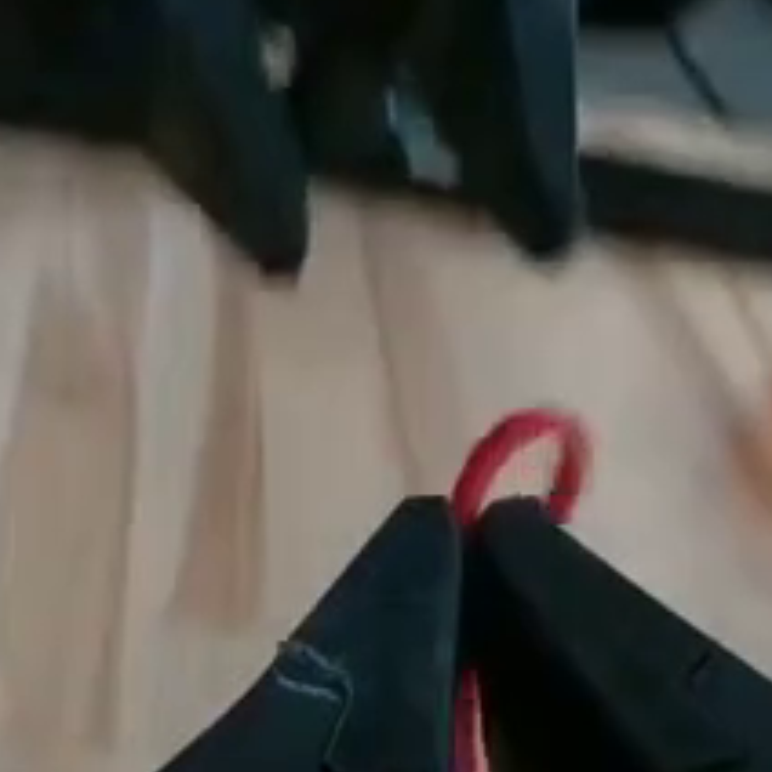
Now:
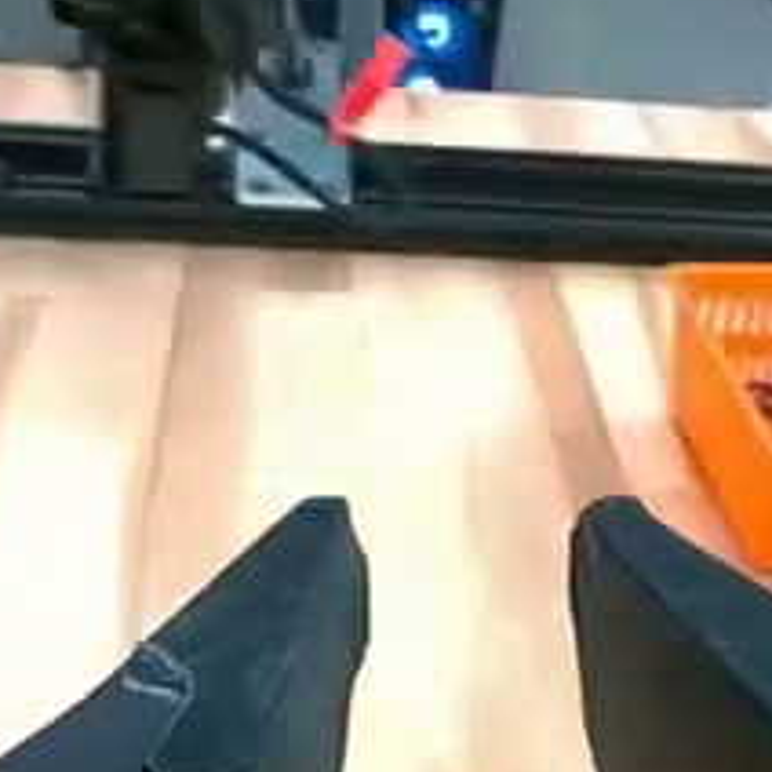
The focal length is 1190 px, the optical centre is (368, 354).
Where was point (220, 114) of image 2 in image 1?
[391, 87]
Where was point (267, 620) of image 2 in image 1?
on the gripper
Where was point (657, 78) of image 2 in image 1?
hidden
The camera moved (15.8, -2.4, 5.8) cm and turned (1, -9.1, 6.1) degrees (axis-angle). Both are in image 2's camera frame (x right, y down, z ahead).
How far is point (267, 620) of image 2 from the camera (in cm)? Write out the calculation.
In image 1: it moves with the camera, so can't triangulate
Depth by eye ≈ 7.8 cm
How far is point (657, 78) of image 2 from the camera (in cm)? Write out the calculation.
In image 1: hidden, so can't triangulate
Depth by eye ≈ 276.1 cm
